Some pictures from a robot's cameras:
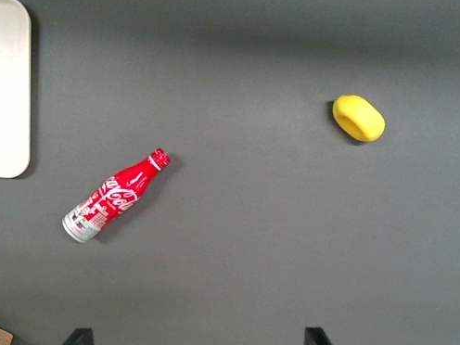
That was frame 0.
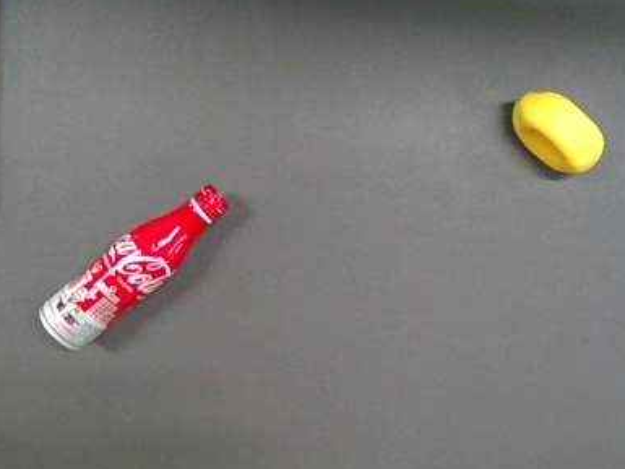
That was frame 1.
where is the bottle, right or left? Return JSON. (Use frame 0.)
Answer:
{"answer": "left"}
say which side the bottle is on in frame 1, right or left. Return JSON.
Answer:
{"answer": "left"}
